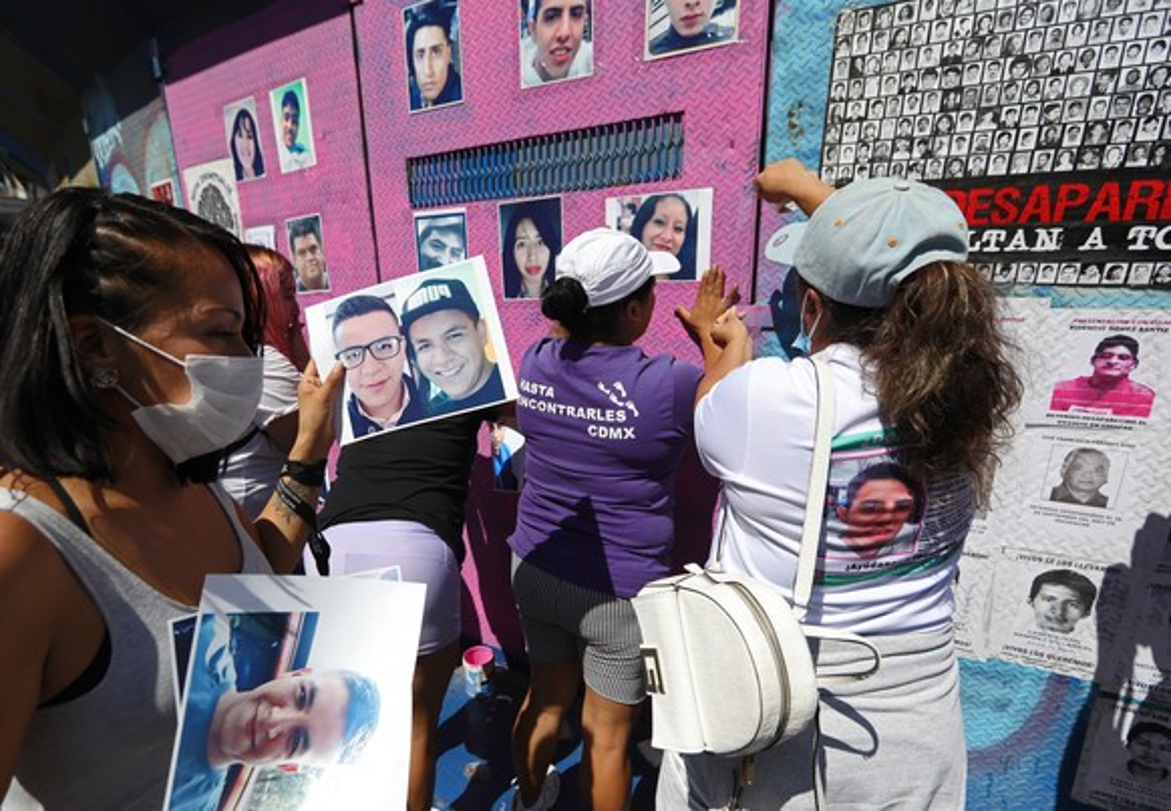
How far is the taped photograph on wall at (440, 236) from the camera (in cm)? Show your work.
Edges: (440, 211), (440, 266)
Real span ~ 24.3 cm
Span in pixels = 266 - 211 = 55 px
Focal length ~ 580 px
Distance = focal length * real span / span in pixels = 580 * 24.3 / 55 = 256.3 cm
